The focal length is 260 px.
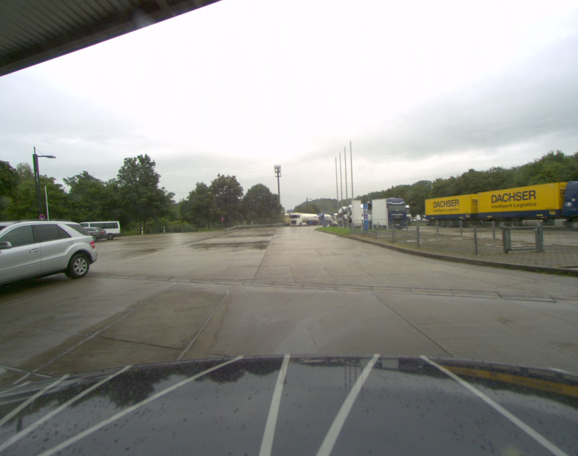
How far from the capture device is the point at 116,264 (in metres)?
10.9

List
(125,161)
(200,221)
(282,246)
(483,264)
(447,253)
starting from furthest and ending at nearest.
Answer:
(200,221), (125,161), (282,246), (447,253), (483,264)

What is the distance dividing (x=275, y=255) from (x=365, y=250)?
4.56 meters

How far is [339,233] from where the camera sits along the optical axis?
2475cm

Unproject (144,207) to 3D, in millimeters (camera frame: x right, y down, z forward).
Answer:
(-23132, -3355, 42203)

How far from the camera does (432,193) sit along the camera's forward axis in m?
61.0

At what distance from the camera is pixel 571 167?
36064 millimetres

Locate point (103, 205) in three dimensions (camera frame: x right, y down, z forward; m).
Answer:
(-28.18, -3.35, 40.06)

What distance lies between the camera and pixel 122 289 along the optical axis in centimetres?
692

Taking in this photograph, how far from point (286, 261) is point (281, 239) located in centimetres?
1116

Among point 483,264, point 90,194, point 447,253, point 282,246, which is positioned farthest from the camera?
point 90,194

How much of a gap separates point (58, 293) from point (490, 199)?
34763mm

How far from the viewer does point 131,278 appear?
8.13 metres

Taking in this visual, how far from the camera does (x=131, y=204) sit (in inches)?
1585

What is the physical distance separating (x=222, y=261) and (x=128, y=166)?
1623 inches

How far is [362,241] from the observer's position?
56.8ft

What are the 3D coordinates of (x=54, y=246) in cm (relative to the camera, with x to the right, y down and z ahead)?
(-634, 50, 714)

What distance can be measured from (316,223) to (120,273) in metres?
70.1

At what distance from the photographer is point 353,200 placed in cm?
2905

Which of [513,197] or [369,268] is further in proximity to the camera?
[513,197]

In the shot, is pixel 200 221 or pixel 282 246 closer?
pixel 282 246

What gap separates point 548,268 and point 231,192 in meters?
55.6

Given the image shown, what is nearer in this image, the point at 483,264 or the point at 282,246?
the point at 483,264
